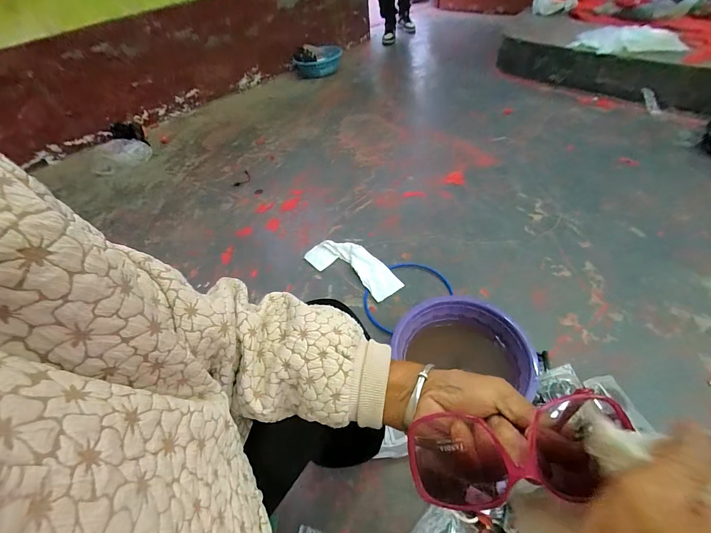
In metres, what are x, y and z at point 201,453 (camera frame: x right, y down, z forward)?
(-0.088, 0.106, 0.185)

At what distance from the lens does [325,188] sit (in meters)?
1.42

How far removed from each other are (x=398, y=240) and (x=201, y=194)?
0.87m

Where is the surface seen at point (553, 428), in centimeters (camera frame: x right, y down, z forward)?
(13.1, 10.7, 21.5)

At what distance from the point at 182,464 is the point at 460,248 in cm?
103.6

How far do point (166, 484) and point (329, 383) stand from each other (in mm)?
132

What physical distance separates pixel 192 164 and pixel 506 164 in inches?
57.42

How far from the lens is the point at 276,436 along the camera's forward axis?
2.047 feet

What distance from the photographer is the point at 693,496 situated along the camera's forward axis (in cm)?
15.4

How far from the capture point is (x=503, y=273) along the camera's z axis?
99.0 cm

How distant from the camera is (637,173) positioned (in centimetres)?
129.0

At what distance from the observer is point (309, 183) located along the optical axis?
1.45m

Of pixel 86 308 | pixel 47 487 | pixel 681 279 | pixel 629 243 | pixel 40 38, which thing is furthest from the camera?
pixel 40 38

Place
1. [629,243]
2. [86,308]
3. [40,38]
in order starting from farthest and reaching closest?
[40,38], [629,243], [86,308]

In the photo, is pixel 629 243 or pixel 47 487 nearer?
pixel 47 487

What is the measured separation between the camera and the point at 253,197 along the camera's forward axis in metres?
1.36

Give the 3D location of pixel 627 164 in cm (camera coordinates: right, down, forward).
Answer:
(111.6, -41.7, 133.6)

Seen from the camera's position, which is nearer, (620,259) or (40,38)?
(620,259)

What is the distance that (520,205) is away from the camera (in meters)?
1.20

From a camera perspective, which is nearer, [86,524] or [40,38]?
[86,524]

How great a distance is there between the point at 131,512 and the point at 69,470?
0.03 metres

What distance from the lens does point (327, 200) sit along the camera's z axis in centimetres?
134.1

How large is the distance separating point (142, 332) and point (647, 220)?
4.754ft
